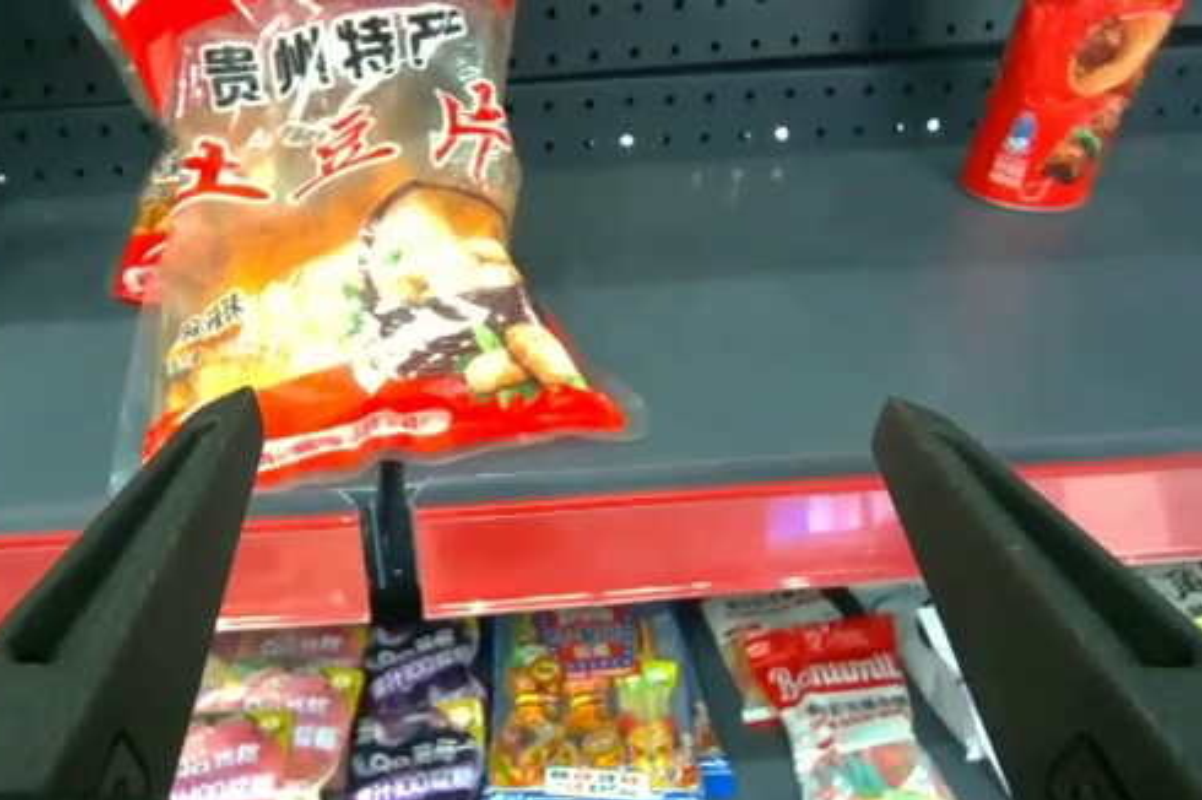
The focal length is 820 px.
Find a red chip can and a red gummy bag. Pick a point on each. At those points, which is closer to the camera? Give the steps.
Red chip can: at (1085, 40), depth: about 40.2 cm
Red gummy bag: at (337, 290), depth: about 29.4 cm
Depths: 29.4 < 40.2
Closer: red gummy bag
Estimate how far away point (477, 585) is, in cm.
29.4
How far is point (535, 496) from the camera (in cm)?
29.0
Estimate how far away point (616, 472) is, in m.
0.290
